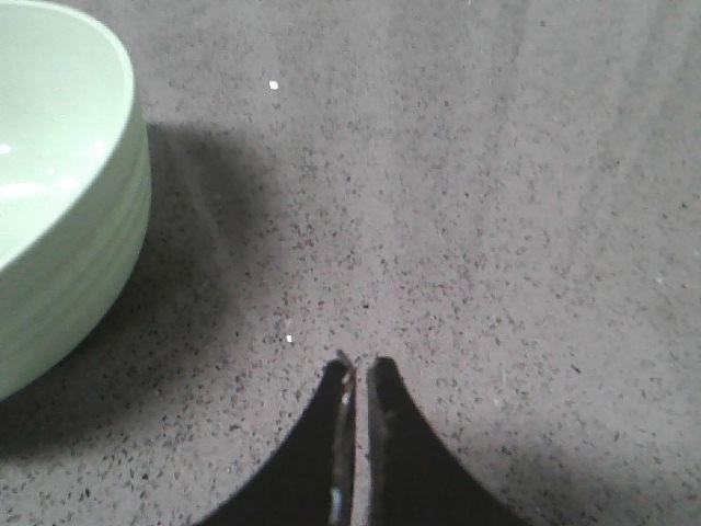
Query: camera to the spot at pixel <335, 151> distance pls
Tell me briefly.
Result: The depth is 0.310m.
Query: Kindly provide the distance between the spot at pixel <142, 191> and the spot at pixel <279, 21>. Tell me briefly.
Result: Straight line: 0.254m.
Query: At what distance from the camera does the spot at pixel <231, 147> appear? Tell me briefly.
Result: Approximately 0.318m.
